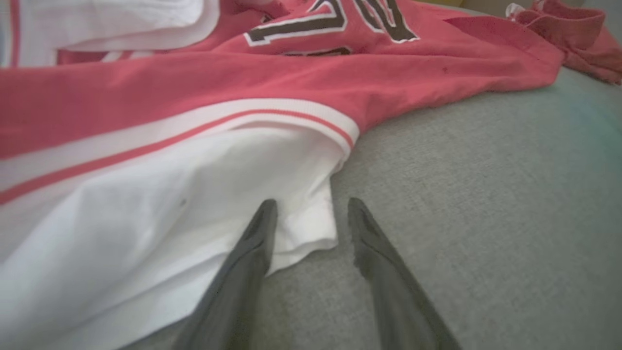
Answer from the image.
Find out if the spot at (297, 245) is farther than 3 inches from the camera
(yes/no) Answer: Yes
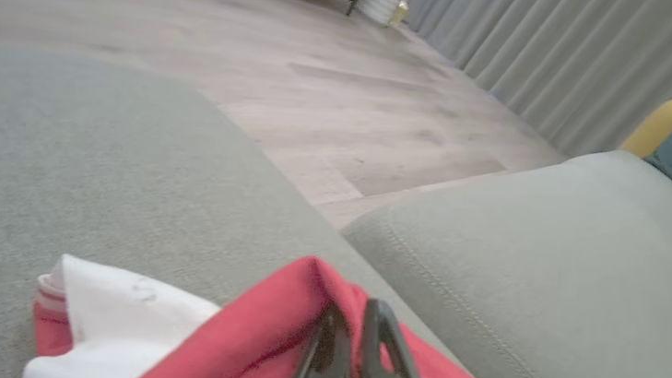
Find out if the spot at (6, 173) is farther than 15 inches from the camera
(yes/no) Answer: No
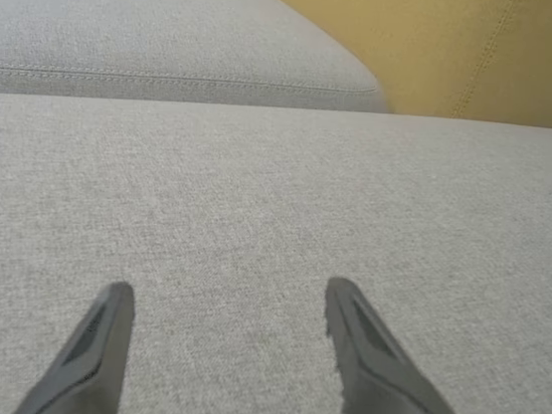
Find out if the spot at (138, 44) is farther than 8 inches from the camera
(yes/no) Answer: Yes
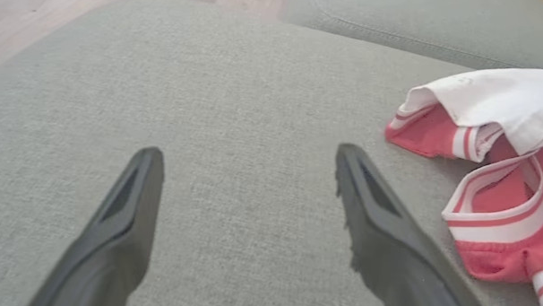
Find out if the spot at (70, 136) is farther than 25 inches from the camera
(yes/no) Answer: No
